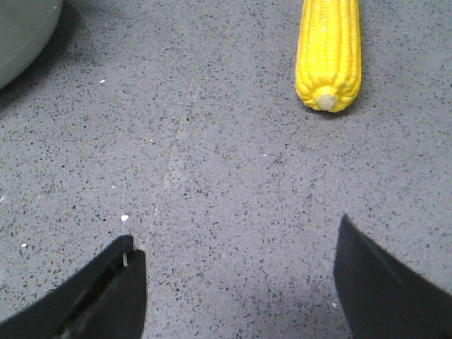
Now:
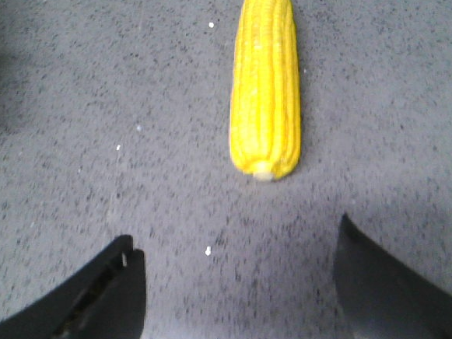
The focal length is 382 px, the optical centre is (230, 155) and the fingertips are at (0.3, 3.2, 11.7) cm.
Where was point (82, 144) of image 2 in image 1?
[159, 78]
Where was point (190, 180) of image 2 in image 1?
[253, 112]
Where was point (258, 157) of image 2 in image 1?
[325, 80]
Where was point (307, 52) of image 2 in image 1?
[364, 23]
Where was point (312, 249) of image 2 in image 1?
[365, 174]
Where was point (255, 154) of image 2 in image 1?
[322, 76]
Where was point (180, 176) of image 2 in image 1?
[244, 109]
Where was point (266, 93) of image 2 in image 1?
[334, 31]
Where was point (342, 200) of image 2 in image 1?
[395, 138]
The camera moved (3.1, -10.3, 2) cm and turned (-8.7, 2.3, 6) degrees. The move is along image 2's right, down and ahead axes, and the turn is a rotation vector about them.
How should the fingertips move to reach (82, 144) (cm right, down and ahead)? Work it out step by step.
In image 1: (159, 78)
Lens distortion: small
Without the rotation = (159, 78) rotated by (8.7, -2.3, -6) degrees = (128, 24)
Shift in y = 24 - 144 = -120 px
Pixels from centre = 24 - 155 = -131 px
Depth = (focal length * move down - pixels from centre * move ahead) / shift = (382 * (-10.3) - (-131) * 2) / (-120) = (-3934.6 - (-262)) / (-120) = -3672.6 / (-120) = 30.6 cm
Right of the camera: about -11.7 cm
Down from the camera: about -0.9 cm
From the fingertips = (right, down, depth) - fingertips = (-11.7, -0.9, 30.6) - (0.3, 3.2, 11.7) = (-12.0, -4.1, 18.9) cm
If I closed now, would that point be between the fingertips? no
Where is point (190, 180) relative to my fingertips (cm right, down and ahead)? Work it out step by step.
In image 1: (253, 112)
Lens distortion: small
Without the rotation = (253, 112) rotated by (8.7, -2.3, -6) degrees = (230, 51)
Shift in y = 51 - 180 = -129 px
Pixels from centre = 51 - 155 = -104 px
Depth = (focal length * move down - pixels from centre * move ahead) / shift = (382 * (-10.3) - (-104) * 2) / (-129) = (-3934.6 - (-208)) / (-129) = -3726.6 / (-129) = 28.9 cm
Right of the camera = (x - centre x) * depth / focal length = (190 - 230) * 28.9 / 382 = -3.0 cm
Down from the camera = (y - centre y) * depth / focal length = (180 - 155) * 28.9 / 382 = 1.9 cm
From the fingertips = (right, down, depth) - fingertips = (-3.0, 1.9, 28.9) - (0.3, 3.2, 11.7) = (-3.3, -1.3, 17.2) cm
If I closed now, would that point be between the fingertips? no
